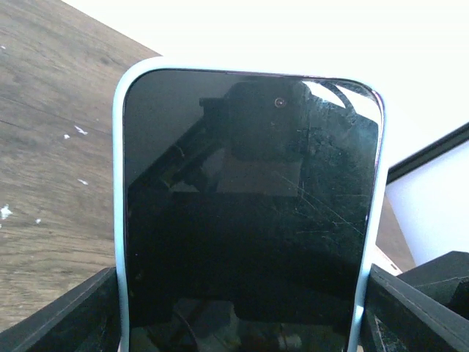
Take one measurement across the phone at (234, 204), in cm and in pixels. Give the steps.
Actual span ≈ 7.4 cm
Endpoints: (114, 204), (381, 204)
Span in the image = 381 - 114 = 267 px
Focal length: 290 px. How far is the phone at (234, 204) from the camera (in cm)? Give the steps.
Distance = focal length · actual span / span in the image = 290 · 7.4 / 267 = 8.0 cm
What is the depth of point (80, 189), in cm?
30.1
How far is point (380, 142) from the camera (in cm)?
7.7
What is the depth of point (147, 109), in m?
0.07
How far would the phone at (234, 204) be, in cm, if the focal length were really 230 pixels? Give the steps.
Distance = focal length · actual span / span in the image = 230 · 7.4 / 267 = 6.4 cm
